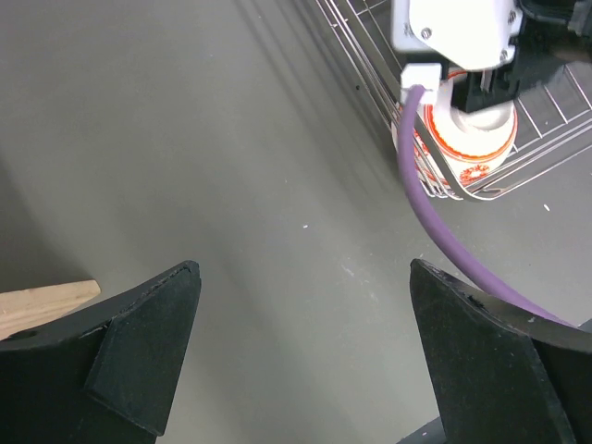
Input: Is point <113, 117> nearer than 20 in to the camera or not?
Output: yes
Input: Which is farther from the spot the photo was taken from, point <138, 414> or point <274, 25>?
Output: point <274, 25>
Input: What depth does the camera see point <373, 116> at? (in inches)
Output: 14.6 in
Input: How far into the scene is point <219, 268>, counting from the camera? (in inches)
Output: 14.0 in
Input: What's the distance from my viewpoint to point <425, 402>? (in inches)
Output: 13.9 in
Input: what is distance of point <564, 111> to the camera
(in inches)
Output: 14.9 in
